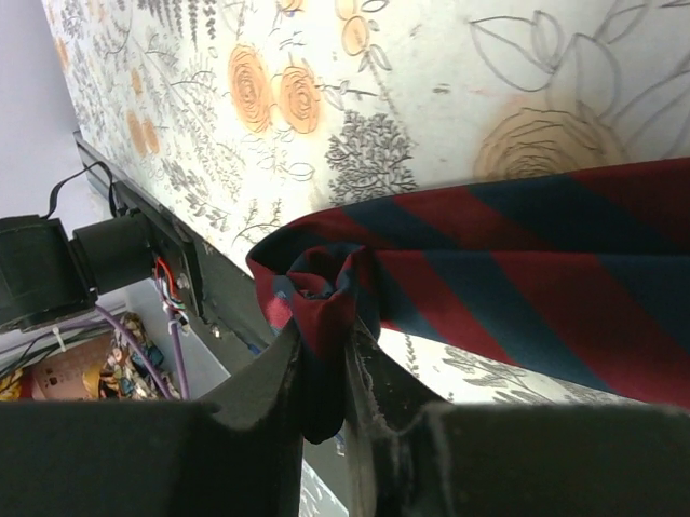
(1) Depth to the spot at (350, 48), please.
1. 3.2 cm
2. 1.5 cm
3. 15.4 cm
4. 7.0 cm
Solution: 3
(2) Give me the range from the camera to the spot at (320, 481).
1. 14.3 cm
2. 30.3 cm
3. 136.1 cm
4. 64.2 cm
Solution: 2
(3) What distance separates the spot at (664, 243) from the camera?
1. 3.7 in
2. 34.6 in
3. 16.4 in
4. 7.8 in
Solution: 1
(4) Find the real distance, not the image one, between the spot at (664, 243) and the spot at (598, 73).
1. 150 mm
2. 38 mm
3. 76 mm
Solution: 2
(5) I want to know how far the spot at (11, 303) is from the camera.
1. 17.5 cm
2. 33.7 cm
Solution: 2
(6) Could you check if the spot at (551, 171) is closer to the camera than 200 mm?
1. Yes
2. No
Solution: 1
